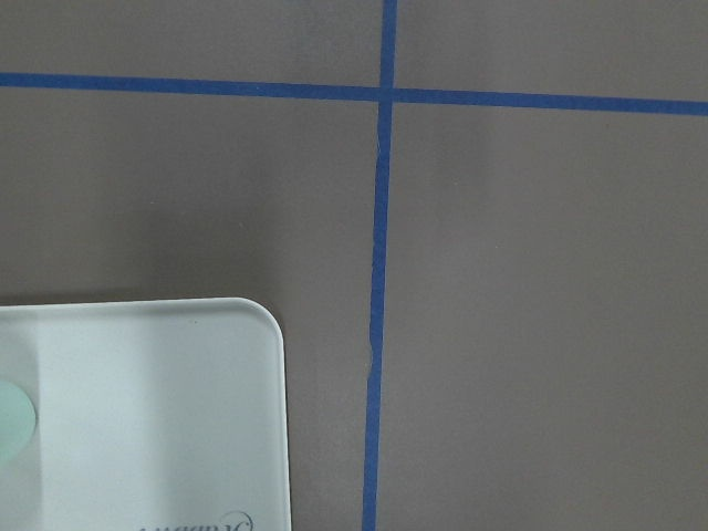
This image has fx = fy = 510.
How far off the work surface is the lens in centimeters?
38.0cm
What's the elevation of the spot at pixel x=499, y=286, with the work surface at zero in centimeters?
0.0cm
